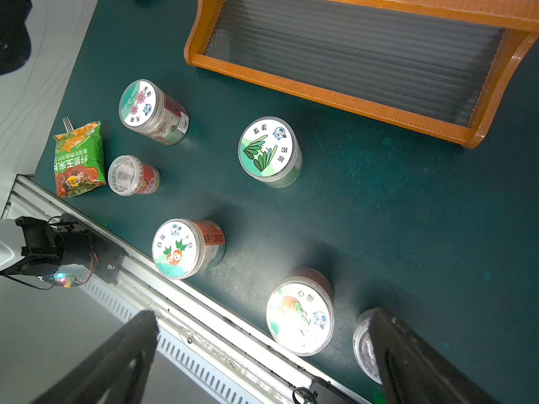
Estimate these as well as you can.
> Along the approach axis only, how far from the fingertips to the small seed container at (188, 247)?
About 202 millimetres.
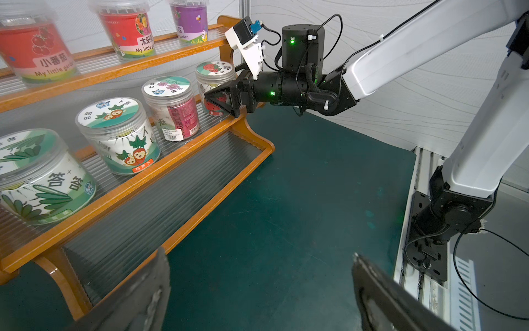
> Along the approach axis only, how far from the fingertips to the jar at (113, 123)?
About 180 millimetres.
